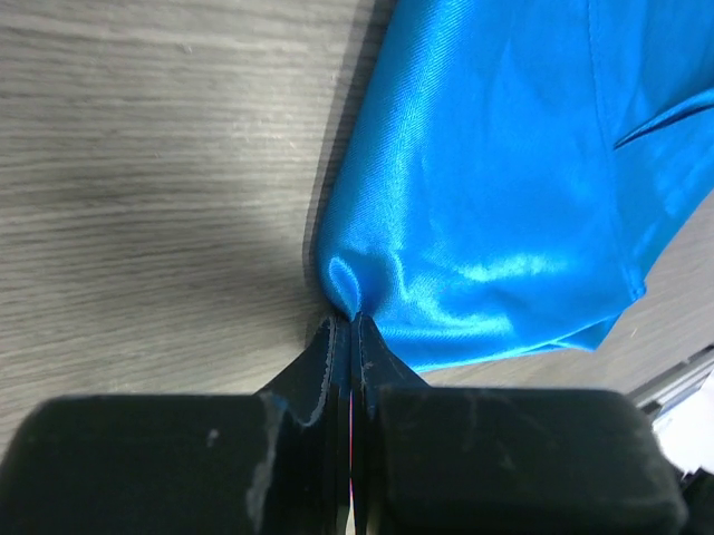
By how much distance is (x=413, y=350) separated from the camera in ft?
0.567

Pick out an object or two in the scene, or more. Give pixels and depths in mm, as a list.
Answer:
- blue napkin [491, 167]: 158 mm

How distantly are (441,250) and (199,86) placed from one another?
97 millimetres

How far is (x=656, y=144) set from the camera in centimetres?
21.3

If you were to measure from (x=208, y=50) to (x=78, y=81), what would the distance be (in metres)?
0.026

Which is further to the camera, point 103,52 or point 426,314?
point 426,314

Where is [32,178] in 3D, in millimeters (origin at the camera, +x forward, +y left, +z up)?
(87, 65, 18)

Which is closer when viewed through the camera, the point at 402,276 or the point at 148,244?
the point at 148,244

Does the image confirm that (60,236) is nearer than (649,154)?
Yes

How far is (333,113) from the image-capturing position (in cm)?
11.6

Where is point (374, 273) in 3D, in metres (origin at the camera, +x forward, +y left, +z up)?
(0.145, -0.005, -0.001)

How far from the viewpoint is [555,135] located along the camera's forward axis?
16.9 cm

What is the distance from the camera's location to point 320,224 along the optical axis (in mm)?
131

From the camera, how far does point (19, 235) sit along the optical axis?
0.090 m

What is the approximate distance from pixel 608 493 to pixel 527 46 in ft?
0.485

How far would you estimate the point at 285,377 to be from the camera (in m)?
0.088

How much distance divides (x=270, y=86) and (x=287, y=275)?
5.4 centimetres

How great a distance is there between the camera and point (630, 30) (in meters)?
0.166
